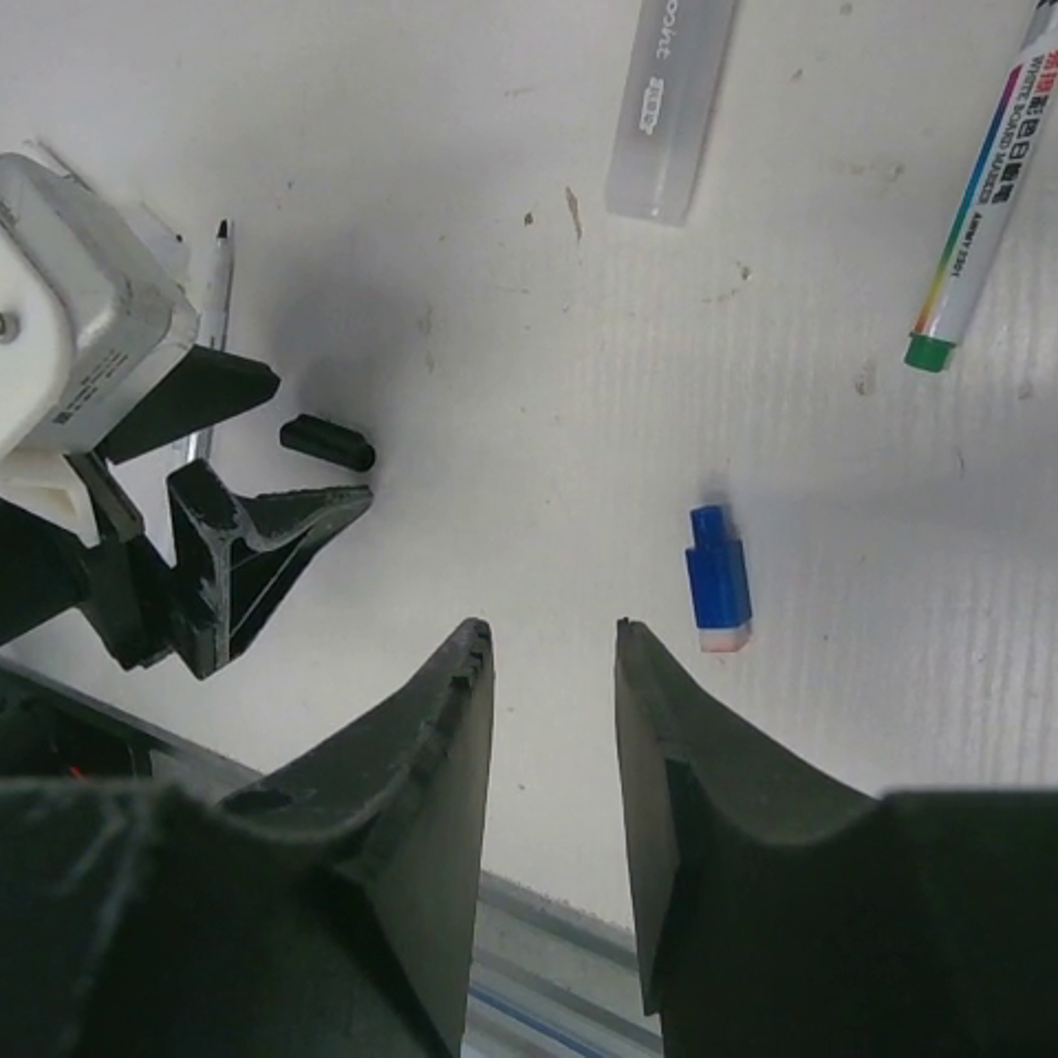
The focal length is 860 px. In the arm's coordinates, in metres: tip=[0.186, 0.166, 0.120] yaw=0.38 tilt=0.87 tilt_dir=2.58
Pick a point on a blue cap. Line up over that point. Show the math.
Blue cap: pixel (719, 556)
Where the gripper would land: (777, 532)
Gap right in the picture ~ -0.012 m
Gap up in the picture ~ -0.007 m
Picture right, in the arm's axes = (cos(yaw), sin(yaw)) = (cos(0.38), sin(0.38)) = (0.929, 0.371)
Picture up, in the arm's axes = (-sin(yaw), cos(yaw)) = (-0.371, 0.929)
Move = gap right * picture right + gap up * picture up = -0.012 * (0.929, 0.371) + (-0.007) * (-0.371, 0.929) = (-0.009, -0.011) m
Target = tip + move = (0.186, 0.166) + (-0.009, -0.011) = (0.177, 0.155) m
Distance to move = sqrt((-0.009)**2 + (-0.011)**2) = 0.014 m
Lined up to begin with (within 0.02 m)? 0.014 < 0.02, so yes
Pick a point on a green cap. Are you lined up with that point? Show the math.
Green cap: pixel (929, 353)
Where the gripper would land: (777, 532)
Gap right in the picture ~ 0.037 m
Gap up in the picture ~ 0.048 m
Picture right, in the arm's axes = (cos(yaw), sin(yaw)) = (cos(0.38), sin(0.38)) = (0.929, 0.371)
Picture up, in the arm's axes = (-sin(yaw), cos(yaw)) = (-0.371, 0.929)
Move = gap right * picture right + gap up * picture up = 0.037 * (0.929, 0.371) + 0.048 * (-0.371, 0.929) = (0.017, 0.058) m
Target = tip + move = (0.186, 0.166) + (0.017, 0.058) = (0.203, 0.224) m
Distance to move = sqrt(0.017**2 + 0.058**2) = 0.060 m
Lined up (within 0.02 m)? 0.060 >= 0.02, so no
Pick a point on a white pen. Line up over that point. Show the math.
White pen: pixel (223, 258)
Where the gripper would land: (777, 532)
Gap right in the picture ~ -0.234 m
Gap up in the picture ~ 0.083 m
Picture right, in the arm's axes = (cos(yaw), sin(yaw)) = (cos(0.38), sin(0.38)) = (0.929, 0.371)
Picture up, in the arm's axes = (-sin(yaw), cos(yaw)) = (-0.371, 0.929)
Move = gap right * picture right + gap up * picture up = -0.234 * (0.929, 0.371) + 0.083 * (-0.371, 0.929) = (-0.248, -0.010) m
Target = tip + move = (0.186, 0.166) + (-0.248, -0.010) = (-0.062, 0.156) m
Distance to move = sqrt((-0.248)**2 + (-0.010)**2) = 0.248 m
Lined up to begin with (within 0.02 m)? 0.248 >= 0.02, so no
